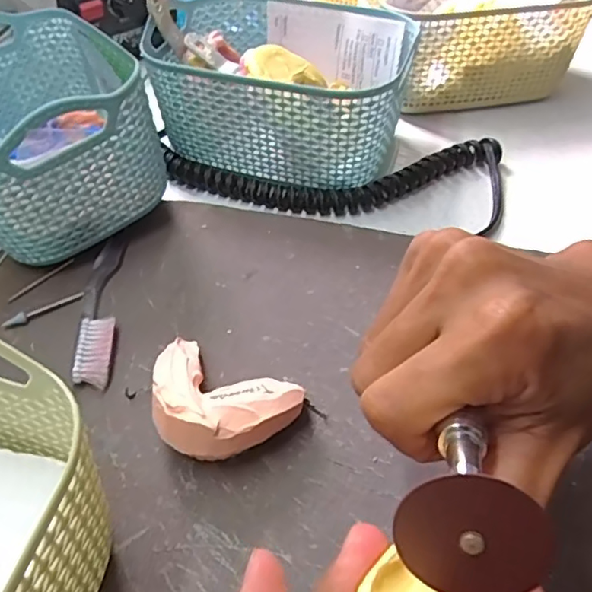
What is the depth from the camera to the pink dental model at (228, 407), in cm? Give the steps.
Edges: (156, 358), (296, 418)
Actual span across the view ~ 6.6 cm
Apparent span = sqrt((296 - 156)**2 + (418 - 358)**2) = 152 px
Focal length ~ 570 px
Depth = focal length * actual span / apparent span = 570 * 6.6 / 152 = 24.8 cm
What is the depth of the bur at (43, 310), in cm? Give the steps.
Edges: (1, 325), (83, 297)
Actual span across the view ~ 4.6 cm
Apparent span = sqrt((83 - 1)**2 + (325 - 297)**2) = 87 px
Depth = focal length * actual span / apparent span = 570 * 4.6 / 87 = 30.1 cm
